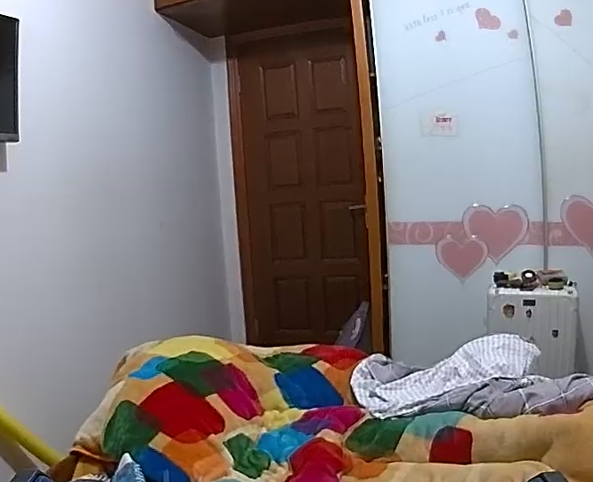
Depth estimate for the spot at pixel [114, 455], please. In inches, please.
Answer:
About 39.7 inches.
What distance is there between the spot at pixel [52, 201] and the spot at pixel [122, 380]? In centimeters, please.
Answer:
About 100.7 centimeters.
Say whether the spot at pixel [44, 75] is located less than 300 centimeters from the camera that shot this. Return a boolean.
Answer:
True
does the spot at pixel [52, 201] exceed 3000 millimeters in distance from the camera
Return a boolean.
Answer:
False
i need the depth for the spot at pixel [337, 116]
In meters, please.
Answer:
About 3.108 meters.
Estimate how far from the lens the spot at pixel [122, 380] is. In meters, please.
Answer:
About 1.204 meters.
